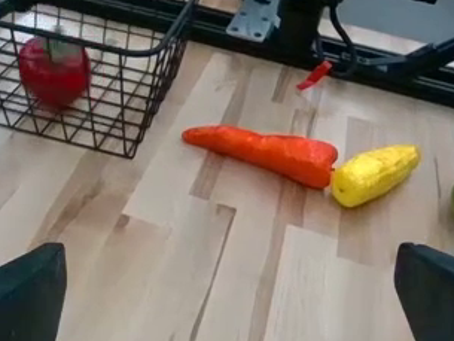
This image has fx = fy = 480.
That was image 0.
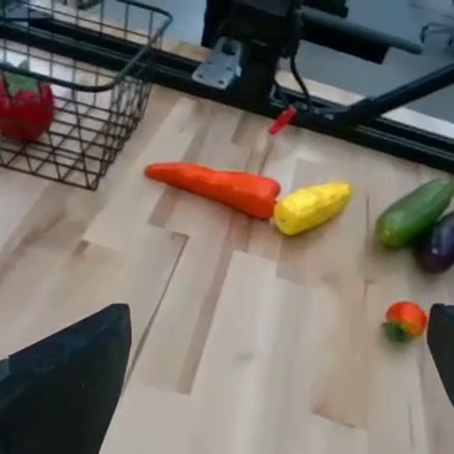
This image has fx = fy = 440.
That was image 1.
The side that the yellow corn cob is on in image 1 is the right.
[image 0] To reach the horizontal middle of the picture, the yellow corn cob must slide left.
